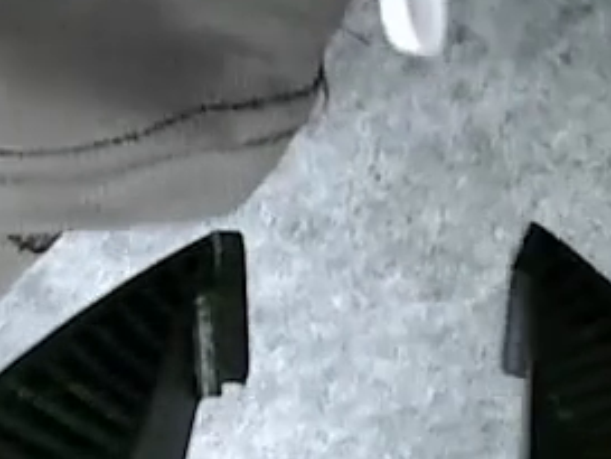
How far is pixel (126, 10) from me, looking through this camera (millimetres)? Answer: It's roughly 138 millimetres from the lens.
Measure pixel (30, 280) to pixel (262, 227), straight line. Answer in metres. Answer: About 0.041 metres.
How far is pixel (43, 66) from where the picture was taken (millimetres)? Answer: It's 142 millimetres away.
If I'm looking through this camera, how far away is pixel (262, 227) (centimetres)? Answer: About 17.3 centimetres from the camera.
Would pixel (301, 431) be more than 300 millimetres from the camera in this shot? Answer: No
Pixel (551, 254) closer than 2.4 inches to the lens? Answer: No
